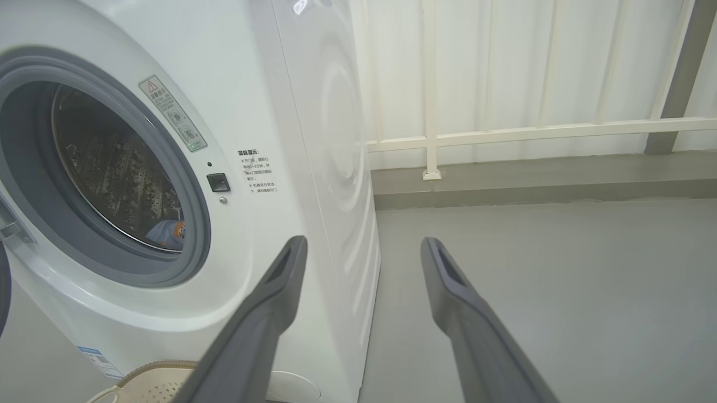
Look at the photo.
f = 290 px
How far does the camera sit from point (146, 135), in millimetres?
The camera sees point (146, 135) at a depth of 300 mm.
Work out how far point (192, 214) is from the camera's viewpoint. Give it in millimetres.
In camera coordinates, point (192, 214) has a depth of 345 mm.
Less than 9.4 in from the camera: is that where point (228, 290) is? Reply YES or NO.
NO
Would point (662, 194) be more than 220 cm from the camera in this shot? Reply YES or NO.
NO
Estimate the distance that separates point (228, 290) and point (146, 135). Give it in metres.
Going straight from point (228, 290) to point (146, 135) covers 0.23 m.
